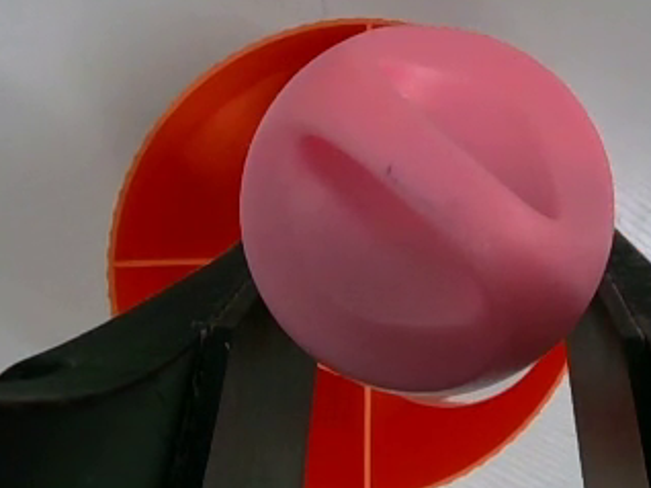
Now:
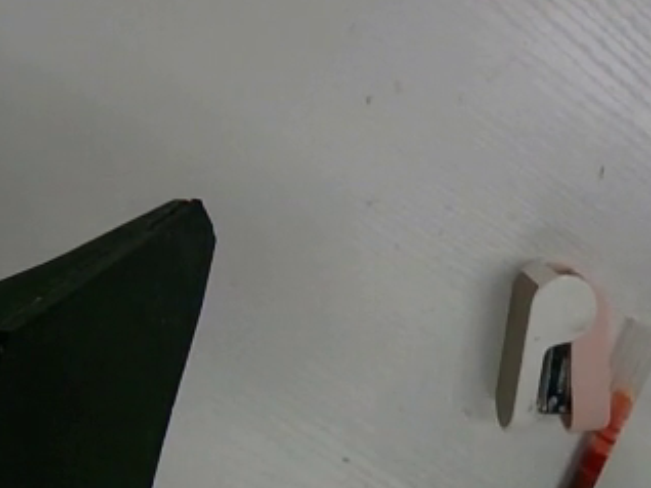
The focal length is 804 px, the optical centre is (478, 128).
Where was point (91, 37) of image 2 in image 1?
out of view
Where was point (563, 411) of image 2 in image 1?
out of view
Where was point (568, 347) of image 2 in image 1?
out of view
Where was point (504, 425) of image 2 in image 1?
out of view
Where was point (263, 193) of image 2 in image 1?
out of view
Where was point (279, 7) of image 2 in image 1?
out of view
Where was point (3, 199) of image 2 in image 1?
out of view
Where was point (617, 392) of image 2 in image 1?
out of view
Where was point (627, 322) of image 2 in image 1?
out of view
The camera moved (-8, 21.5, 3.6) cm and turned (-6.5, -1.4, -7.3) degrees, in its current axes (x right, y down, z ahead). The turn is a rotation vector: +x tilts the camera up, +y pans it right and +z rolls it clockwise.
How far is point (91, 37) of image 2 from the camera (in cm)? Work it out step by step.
Same point in image 1: out of view, so can't triangulate
Estimated depth ≈ 28.2 cm
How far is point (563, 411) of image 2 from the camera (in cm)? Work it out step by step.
Same point in image 1: out of view, so can't triangulate
Estimated depth ≈ 30.9 cm
